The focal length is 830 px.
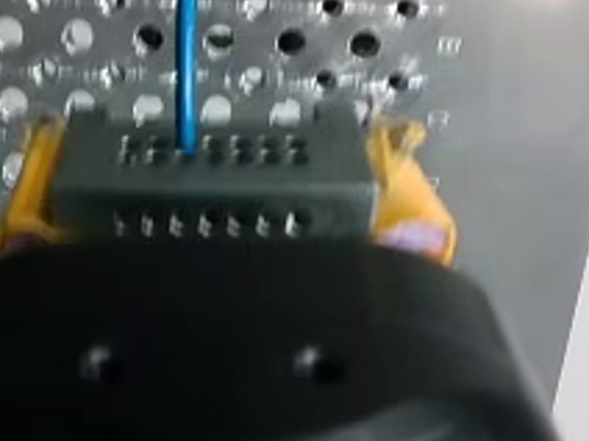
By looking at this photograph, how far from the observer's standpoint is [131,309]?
0.07 m

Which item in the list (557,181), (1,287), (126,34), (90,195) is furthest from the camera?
(557,181)

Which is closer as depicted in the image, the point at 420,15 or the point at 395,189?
the point at 395,189

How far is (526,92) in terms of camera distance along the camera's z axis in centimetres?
24.5

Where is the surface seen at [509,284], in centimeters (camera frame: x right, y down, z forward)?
(6.5, 2.0, 26.8)

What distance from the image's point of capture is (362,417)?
66mm

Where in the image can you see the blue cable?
[190,15]

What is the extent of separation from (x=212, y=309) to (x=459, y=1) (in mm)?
181

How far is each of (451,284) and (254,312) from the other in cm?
2.1

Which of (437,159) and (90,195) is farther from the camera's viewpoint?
(437,159)

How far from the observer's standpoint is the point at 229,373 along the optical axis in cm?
6.8

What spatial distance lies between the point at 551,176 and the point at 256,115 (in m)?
0.09

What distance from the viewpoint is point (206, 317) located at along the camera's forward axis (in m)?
0.07

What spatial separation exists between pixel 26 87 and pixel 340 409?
0.641 feet

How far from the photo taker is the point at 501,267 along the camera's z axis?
26.5cm

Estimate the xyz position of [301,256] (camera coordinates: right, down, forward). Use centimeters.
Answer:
(0.1, 0.4, 8.3)

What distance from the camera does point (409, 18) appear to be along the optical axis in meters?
0.23

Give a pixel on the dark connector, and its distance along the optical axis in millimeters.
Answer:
[209, 184], 111 millimeters

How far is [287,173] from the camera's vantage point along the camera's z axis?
0.11 m
